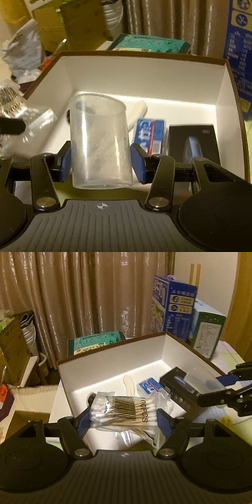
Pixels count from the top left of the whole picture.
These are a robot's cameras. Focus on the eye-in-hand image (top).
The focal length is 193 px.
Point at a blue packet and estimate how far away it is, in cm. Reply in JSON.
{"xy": [148, 132], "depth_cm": 30.9}
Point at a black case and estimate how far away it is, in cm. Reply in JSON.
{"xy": [193, 141], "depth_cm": 26.1}
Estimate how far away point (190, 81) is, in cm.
33.4
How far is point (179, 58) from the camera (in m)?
0.312
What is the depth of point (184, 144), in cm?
26.2
